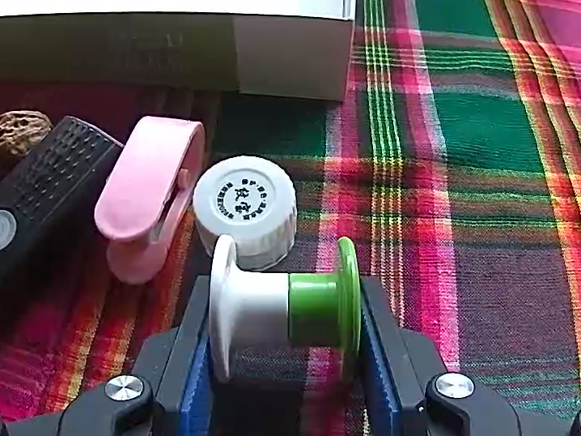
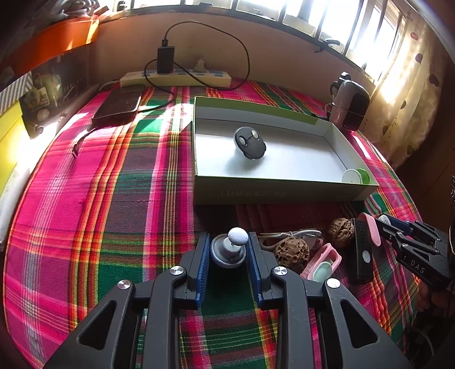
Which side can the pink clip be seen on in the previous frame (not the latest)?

Left.

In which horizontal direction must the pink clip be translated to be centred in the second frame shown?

Left.

